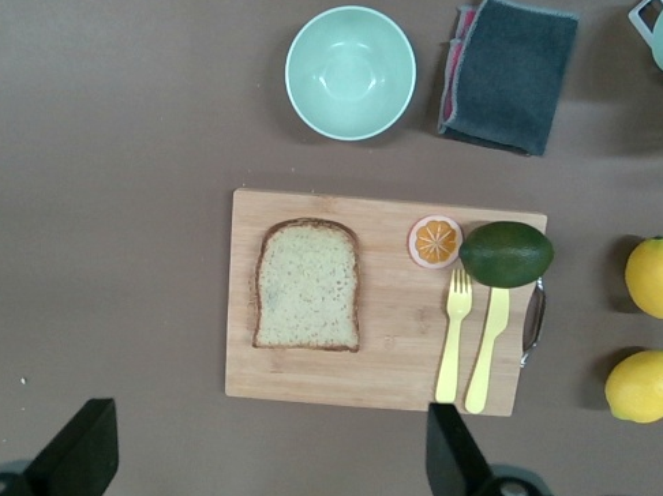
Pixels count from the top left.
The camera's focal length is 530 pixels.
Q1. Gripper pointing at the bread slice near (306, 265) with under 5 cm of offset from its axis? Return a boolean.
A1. true

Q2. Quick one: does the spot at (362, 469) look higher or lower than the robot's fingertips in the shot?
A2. lower

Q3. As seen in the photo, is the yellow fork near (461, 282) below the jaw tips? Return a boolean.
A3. false

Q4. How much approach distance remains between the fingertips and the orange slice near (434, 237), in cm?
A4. 39.3 cm

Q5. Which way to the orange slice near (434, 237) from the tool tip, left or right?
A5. right

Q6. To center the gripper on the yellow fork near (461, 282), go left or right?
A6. right

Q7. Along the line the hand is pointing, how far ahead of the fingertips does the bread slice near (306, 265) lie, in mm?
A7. 403 mm

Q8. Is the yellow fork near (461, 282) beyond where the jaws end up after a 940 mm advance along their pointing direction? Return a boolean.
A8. false

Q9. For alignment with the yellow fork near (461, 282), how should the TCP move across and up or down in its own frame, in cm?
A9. 17.4 cm right, 5.0 cm down

